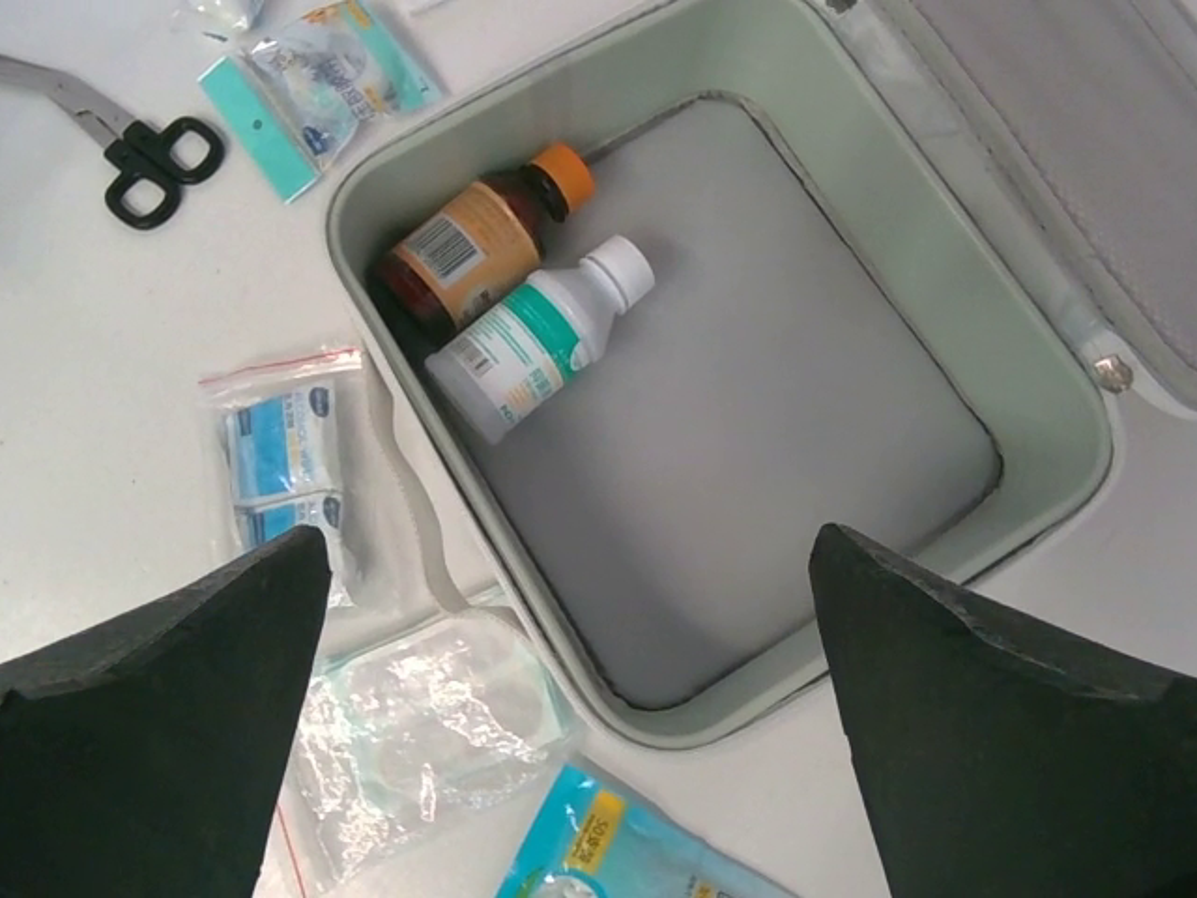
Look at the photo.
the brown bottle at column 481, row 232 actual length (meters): 0.102
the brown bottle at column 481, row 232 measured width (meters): 0.044
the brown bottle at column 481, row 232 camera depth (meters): 0.330
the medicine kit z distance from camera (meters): 0.307
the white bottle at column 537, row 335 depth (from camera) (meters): 0.321
